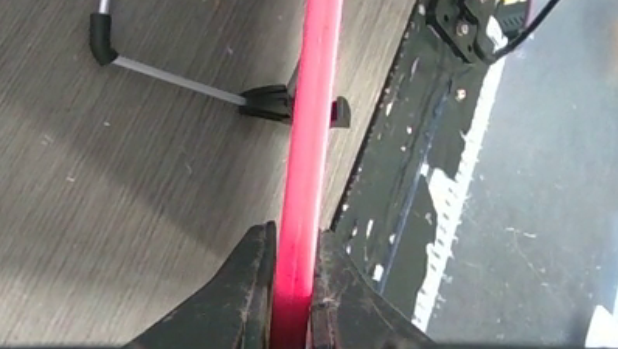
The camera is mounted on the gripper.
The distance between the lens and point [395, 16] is 52.1 centimeters.
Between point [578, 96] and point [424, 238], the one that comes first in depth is point [424, 238].
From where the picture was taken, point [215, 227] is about 39.1 centimeters away.
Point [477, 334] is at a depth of 58.1 centimeters.
